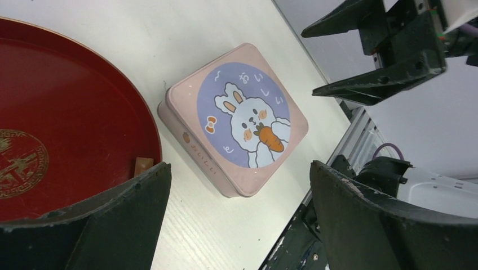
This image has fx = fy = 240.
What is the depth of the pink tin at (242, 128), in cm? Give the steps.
True span ≈ 18.1 cm
Edges: (198, 70), (275, 170)
Apparent span = sqrt((275 - 198)^2 + (170 - 70)^2) = 126 px
Distance from the camera = focal length * true span / apparent span = 240 * 18.1 / 126 = 34.5 cm
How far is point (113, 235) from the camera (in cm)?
8.2
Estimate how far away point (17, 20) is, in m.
0.259
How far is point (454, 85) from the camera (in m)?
0.535
